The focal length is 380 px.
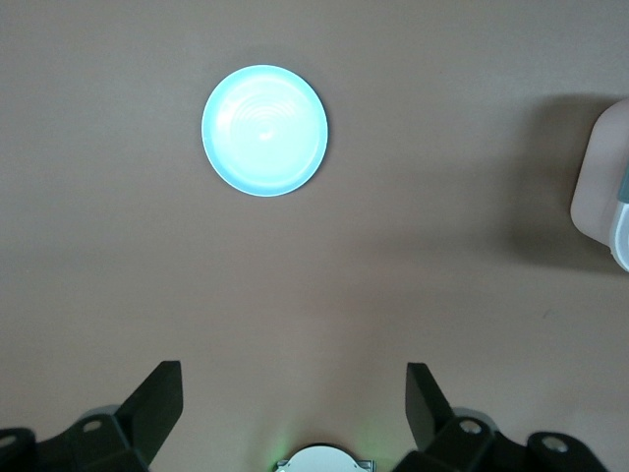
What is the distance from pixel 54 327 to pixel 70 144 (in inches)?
13.08

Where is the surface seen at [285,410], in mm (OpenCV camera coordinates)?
(-59, 314, 700)

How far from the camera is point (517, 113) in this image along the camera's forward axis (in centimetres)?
54.3

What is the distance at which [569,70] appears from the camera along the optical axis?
524 mm

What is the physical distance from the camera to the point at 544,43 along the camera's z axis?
0.517 m

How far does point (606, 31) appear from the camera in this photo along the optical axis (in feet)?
1.672

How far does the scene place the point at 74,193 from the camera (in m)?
0.609

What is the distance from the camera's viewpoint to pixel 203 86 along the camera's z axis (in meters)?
0.555

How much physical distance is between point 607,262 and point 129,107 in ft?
2.549

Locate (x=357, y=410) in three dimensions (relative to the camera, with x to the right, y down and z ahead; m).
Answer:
(0.072, 0.311, 0.692)

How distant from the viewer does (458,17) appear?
514 millimetres

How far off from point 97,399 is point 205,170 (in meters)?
0.494

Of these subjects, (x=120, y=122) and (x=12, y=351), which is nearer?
(x=120, y=122)

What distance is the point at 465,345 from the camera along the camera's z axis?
0.646m

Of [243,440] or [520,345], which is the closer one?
[520,345]

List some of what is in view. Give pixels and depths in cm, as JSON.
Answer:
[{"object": "blue plate", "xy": [263, 131], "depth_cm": 56.0}]

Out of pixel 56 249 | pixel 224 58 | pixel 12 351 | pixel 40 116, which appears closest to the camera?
pixel 224 58

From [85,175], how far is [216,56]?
0.920 ft
